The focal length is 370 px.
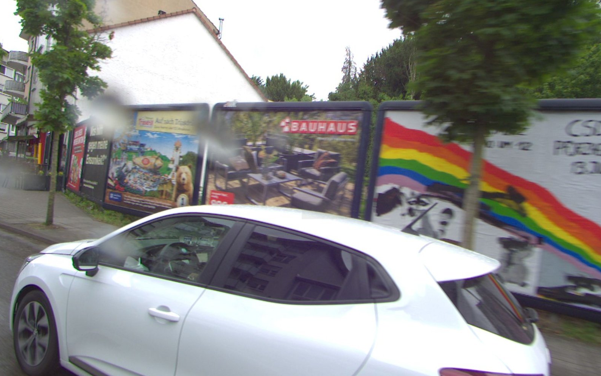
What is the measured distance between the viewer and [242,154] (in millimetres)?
8037

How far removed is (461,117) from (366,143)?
270cm

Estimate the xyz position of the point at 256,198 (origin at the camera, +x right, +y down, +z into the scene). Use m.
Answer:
(-0.93, 0.22, 7.79)

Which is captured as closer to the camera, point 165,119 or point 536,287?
point 536,287

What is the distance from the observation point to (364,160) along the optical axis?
21.6 feet

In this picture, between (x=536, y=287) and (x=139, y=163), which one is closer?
(x=536, y=287)

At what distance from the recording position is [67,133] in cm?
907

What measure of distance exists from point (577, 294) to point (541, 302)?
1.46ft

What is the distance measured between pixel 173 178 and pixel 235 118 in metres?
2.29

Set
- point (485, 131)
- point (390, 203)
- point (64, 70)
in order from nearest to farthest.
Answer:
point (485, 131)
point (390, 203)
point (64, 70)

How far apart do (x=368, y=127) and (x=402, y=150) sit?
0.71 metres

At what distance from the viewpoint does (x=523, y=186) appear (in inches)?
214

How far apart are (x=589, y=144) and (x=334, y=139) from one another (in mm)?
3791

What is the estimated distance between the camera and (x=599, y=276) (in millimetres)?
4933

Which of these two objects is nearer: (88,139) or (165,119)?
(165,119)

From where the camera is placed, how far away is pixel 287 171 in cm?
742

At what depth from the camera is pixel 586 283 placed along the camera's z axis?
495cm

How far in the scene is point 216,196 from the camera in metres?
8.38

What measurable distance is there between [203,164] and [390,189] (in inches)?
173

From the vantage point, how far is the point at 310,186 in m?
7.13

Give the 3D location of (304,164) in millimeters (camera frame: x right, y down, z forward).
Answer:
(67, -426, 7243)

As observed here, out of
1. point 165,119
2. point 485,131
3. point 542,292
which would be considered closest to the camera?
point 485,131

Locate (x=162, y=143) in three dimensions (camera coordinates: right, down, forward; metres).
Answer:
(-3.47, -1.07, 9.45)
